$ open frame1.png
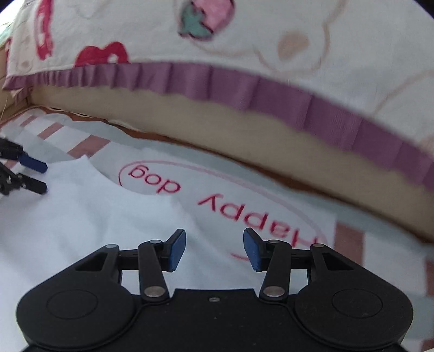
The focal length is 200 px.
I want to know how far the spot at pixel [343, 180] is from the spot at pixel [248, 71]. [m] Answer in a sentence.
The real-world distance between the spot at pixel [343, 180] and the spot at pixel [248, 71] is approximately 0.181 meters.
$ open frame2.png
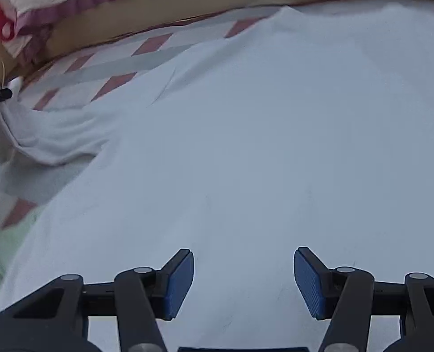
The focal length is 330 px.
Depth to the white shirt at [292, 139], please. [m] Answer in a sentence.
From the viewpoint of this photo, the white shirt at [292, 139] is 0.286 meters away.
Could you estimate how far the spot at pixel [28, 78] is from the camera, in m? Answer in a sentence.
The distance between the lens and the spot at pixel [28, 78] is 0.840 meters.
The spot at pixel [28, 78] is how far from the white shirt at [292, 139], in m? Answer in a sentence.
As the crow flies, the white shirt at [292, 139] to the spot at pixel [28, 78] is 0.875 meters.
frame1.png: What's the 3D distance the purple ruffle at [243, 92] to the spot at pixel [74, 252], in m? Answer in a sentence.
The vector from the purple ruffle at [243, 92] to the spot at pixel [74, 252] has a length of 0.259 meters.
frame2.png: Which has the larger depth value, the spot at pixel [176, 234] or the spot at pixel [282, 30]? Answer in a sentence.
Comparing the spot at pixel [176, 234] with the spot at pixel [282, 30], the object at greater depth is the spot at pixel [282, 30].
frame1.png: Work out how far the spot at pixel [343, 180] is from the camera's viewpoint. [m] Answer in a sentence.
Looking through the camera, the spot at pixel [343, 180] is about 0.227 meters away.
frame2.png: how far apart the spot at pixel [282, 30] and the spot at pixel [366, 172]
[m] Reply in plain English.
Straight-line distance, the spot at pixel [282, 30] to the spot at pixel [366, 172]: 0.261 meters.
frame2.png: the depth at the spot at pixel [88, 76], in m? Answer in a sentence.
Measured from the camera, the spot at pixel [88, 76] is 0.621 meters away.
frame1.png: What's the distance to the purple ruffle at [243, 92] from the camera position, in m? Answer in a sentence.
The purple ruffle at [243, 92] is at a depth of 0.216 meters.
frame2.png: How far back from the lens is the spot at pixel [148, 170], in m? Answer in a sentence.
Relative to the camera, the spot at pixel [148, 170] sits at a depth of 0.327 meters.
